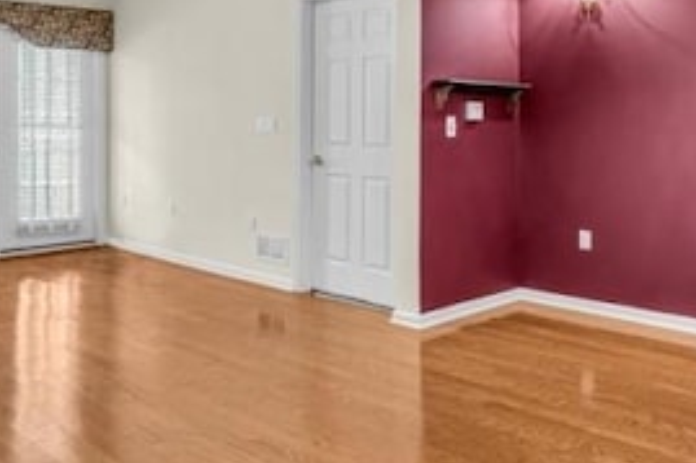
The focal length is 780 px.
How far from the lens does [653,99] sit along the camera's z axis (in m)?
4.93

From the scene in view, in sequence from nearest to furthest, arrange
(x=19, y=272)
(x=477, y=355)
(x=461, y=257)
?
(x=477, y=355)
(x=461, y=257)
(x=19, y=272)

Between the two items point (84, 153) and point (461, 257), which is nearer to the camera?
point (461, 257)

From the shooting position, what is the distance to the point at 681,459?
3.21 metres

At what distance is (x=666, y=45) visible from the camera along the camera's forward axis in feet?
15.8

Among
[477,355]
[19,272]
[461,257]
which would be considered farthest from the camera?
[19,272]

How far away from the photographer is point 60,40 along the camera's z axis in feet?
22.5

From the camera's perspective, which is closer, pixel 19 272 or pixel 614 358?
pixel 614 358

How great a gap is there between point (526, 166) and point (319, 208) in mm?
1503

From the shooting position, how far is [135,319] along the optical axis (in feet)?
16.3

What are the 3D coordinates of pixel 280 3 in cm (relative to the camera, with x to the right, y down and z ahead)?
(-51, -171, 565)

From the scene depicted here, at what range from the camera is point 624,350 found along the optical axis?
181 inches

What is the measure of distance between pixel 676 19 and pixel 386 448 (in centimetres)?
322

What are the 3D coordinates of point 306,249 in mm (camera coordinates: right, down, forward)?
(-318, 108, 5787)

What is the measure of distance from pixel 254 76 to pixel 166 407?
310 centimetres

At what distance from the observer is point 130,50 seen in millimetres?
7111

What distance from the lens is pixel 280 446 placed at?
10.5ft

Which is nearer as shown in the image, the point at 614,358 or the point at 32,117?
the point at 614,358

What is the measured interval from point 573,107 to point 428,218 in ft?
4.28

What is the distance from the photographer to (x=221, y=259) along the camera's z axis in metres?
6.39

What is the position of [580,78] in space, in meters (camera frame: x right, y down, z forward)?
(1.54, -1.04, 5.23)

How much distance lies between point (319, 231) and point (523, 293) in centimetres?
150

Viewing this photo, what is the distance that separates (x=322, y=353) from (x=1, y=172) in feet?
12.9
